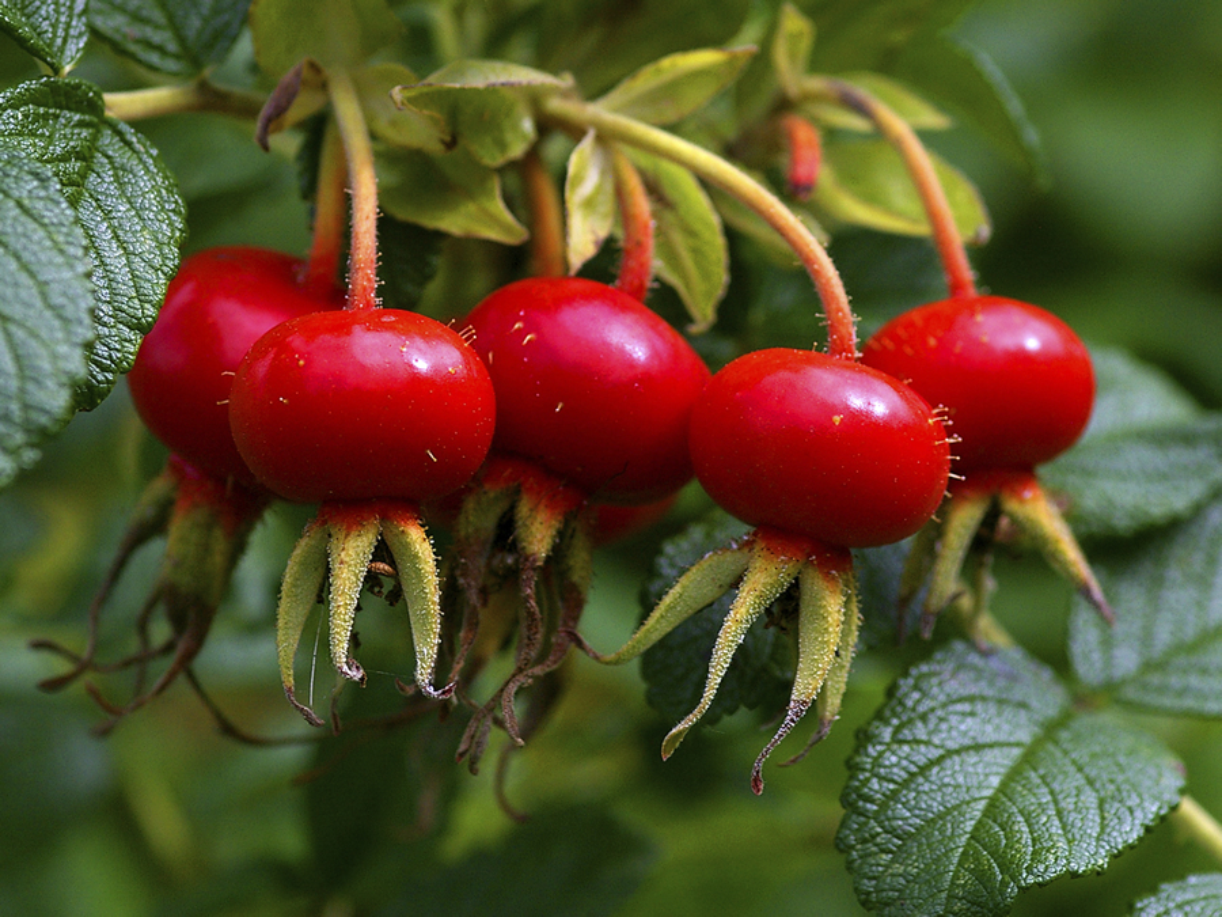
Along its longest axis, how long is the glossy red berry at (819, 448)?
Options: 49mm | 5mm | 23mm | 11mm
23mm
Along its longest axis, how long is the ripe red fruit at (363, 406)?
23mm
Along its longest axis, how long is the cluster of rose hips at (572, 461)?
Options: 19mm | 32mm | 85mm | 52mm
85mm
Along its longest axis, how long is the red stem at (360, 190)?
23mm
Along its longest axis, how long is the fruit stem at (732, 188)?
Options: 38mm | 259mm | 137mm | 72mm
38mm
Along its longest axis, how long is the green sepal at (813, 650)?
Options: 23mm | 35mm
23mm
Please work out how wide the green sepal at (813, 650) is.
4mm
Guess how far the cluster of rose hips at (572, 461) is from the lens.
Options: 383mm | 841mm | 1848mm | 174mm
174mm
